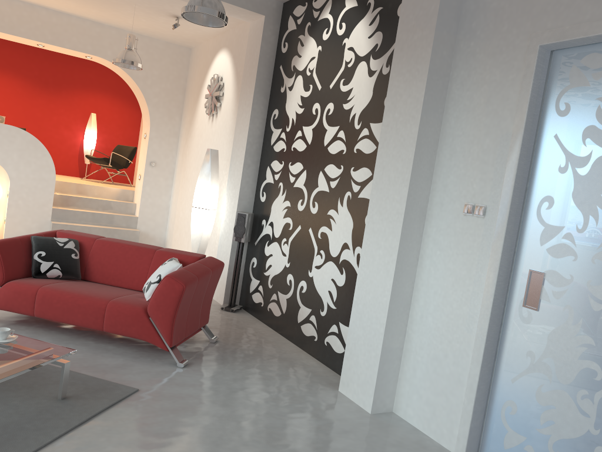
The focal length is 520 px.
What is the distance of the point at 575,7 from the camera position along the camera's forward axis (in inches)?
110

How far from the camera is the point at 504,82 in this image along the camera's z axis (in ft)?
10.4

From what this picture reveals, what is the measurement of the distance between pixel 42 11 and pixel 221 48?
8.79ft

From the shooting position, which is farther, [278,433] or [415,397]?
[415,397]

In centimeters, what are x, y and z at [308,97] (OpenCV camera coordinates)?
(7, -128, 519)

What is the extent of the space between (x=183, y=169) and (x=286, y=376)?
5165 millimetres

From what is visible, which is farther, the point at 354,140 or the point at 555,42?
the point at 354,140

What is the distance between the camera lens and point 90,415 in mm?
2954

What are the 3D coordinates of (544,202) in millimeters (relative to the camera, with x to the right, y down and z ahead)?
(1378, -135, 2956)

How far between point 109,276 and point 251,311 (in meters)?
1.72

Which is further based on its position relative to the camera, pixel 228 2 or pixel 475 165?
pixel 228 2

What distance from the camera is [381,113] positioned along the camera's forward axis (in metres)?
4.16

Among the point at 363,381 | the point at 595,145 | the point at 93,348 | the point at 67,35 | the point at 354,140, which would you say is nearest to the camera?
the point at 595,145

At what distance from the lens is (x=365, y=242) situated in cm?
385

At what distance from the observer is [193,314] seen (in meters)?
4.31

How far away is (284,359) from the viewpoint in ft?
14.7

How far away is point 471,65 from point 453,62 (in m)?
0.17

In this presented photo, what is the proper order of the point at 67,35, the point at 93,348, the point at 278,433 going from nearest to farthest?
the point at 278,433 → the point at 93,348 → the point at 67,35

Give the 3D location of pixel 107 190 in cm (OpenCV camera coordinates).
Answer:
(-328, -59, 884)

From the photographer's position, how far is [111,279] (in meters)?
4.63

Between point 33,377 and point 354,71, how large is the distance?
340 cm

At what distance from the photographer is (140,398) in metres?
3.30

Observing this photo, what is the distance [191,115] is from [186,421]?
6.10 m
